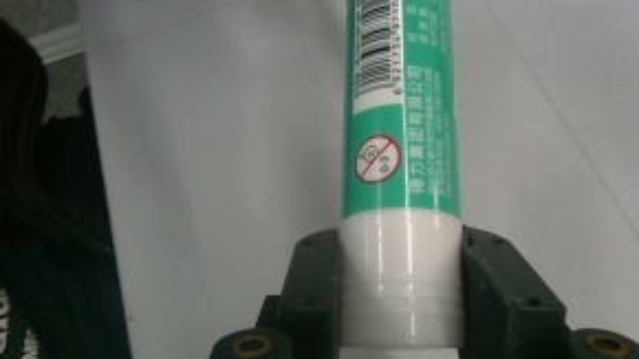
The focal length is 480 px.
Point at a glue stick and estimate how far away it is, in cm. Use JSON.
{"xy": [399, 225], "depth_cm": 8.8}
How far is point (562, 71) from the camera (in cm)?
21.6
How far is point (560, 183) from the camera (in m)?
0.196
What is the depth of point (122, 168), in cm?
22.1
